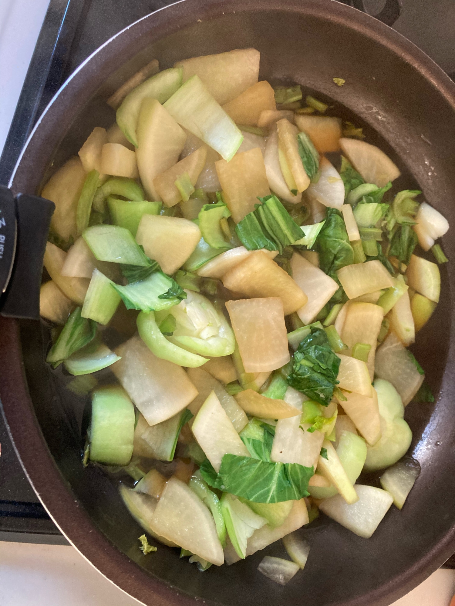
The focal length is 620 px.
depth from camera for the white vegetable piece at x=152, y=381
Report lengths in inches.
12.0 in.
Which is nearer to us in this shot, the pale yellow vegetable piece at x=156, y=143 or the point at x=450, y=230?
The pale yellow vegetable piece at x=156, y=143.
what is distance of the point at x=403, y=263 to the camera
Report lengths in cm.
37.0 cm.
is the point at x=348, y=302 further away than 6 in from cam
Yes.
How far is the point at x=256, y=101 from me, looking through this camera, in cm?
33.8 cm.
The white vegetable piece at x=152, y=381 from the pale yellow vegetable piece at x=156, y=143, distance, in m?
0.120 m.
